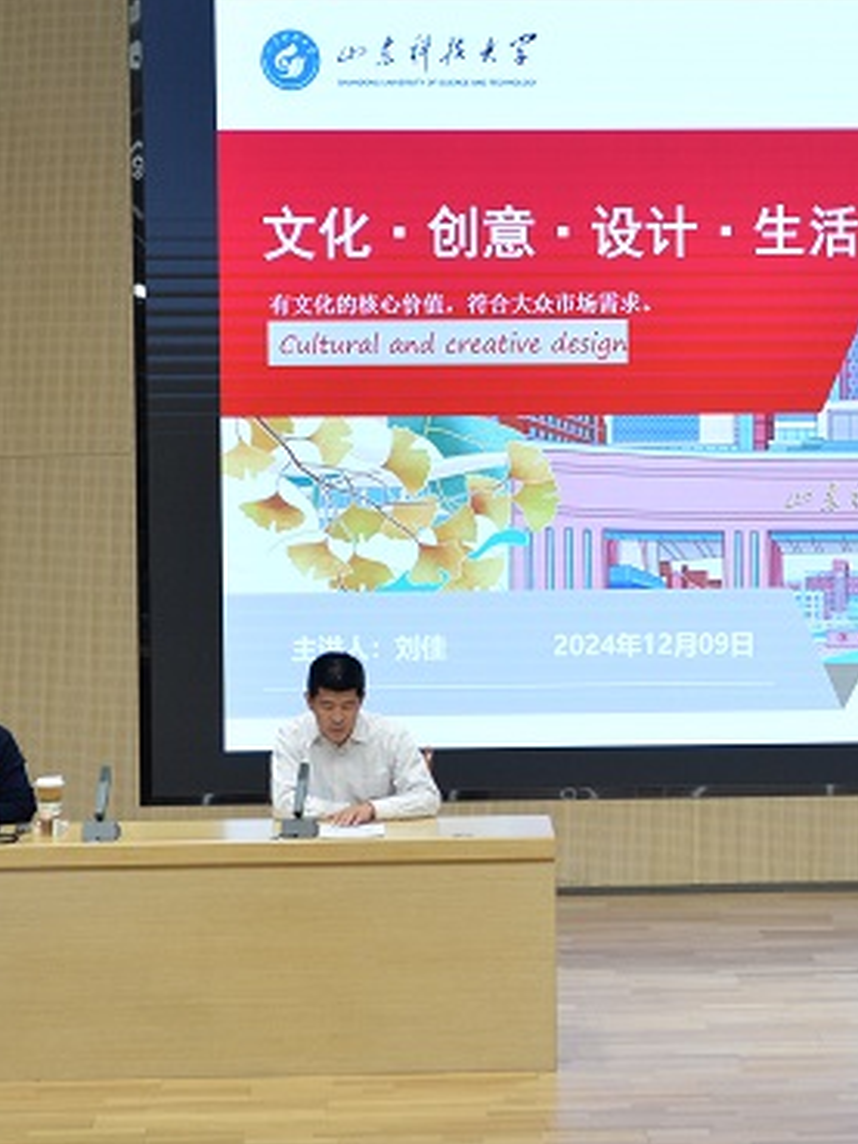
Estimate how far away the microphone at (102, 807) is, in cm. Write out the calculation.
Opposite edges: (103, 764), (103, 843)
Real span across the line of sight ≈ 24.8 cm
Apparent span = 843 − 764 = 79 px
Focal length ≈ 4050 px
Depth = focal length × real span ÷ apparent span = 4050 × 24.8 ÷ 79 = 1271.4 cm
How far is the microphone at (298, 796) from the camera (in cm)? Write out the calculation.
Opposite edges: (302, 761), (302, 838)
Real span across the line of sight ≈ 24.2 cm
Apparent span = 838 − 761 = 77 px
Depth = focal length × real span ÷ apparent span = 4050 × 24.2 ÷ 77 = 1272.9 cm
